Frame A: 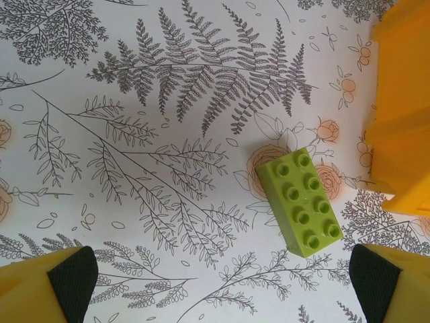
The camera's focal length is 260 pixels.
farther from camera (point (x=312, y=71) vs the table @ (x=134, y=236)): Point (x=312, y=71).
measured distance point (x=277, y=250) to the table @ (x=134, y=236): 9.4 cm.
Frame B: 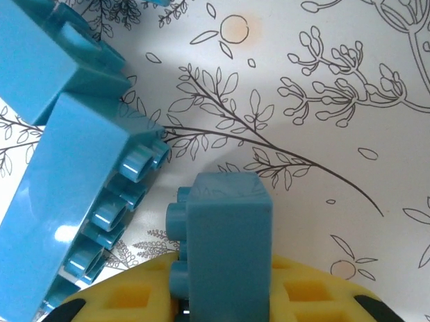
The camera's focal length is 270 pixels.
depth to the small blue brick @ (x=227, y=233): 6.1 cm.
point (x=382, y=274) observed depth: 9.3 cm.
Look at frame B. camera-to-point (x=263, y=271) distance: 6.2 cm.
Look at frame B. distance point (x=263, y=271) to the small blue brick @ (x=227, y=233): 1.2 cm.
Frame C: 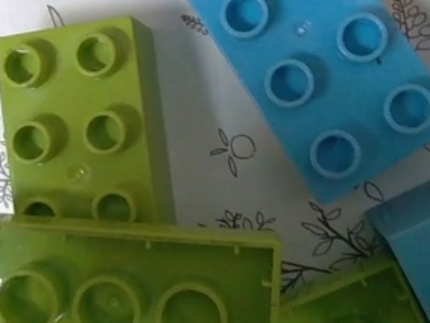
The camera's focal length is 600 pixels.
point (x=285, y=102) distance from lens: 11.4 cm.
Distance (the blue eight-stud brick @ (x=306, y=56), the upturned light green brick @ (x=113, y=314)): 6.2 cm.
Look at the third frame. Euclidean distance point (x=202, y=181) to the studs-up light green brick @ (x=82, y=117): 3.4 cm.
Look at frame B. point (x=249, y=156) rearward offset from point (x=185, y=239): 2.1 cm.
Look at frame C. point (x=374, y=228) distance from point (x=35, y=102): 7.7 cm.
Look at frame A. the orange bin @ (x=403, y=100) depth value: 18.6 cm.
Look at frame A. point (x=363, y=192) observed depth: 19.9 cm.
